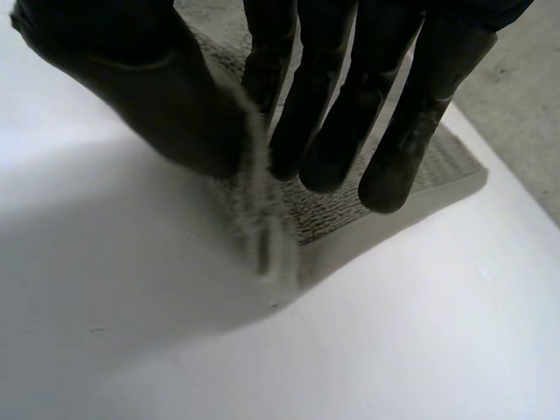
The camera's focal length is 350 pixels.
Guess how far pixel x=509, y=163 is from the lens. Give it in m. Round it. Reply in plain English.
In this image, the depth of pixel x=509, y=163 is roughly 0.54 metres.

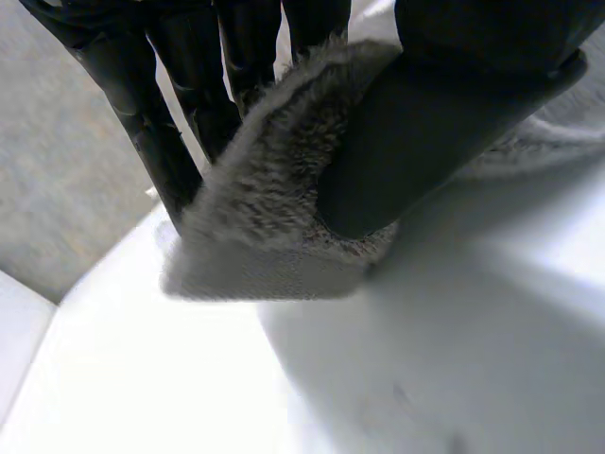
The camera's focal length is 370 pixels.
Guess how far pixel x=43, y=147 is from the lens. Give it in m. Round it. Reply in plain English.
In this image, the depth of pixel x=43, y=147 is roughly 0.54 metres.

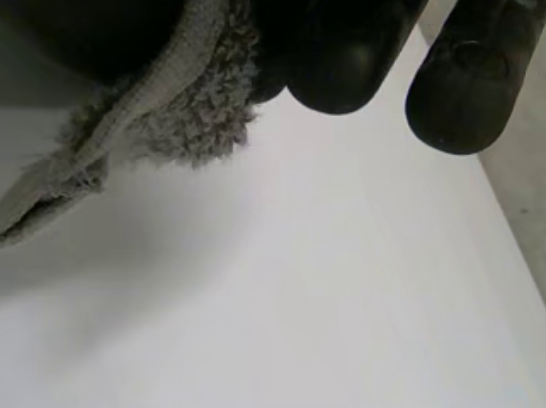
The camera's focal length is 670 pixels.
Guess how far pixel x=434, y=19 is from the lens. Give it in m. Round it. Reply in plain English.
In this image, the depth of pixel x=434, y=19 is roughly 0.64 metres.

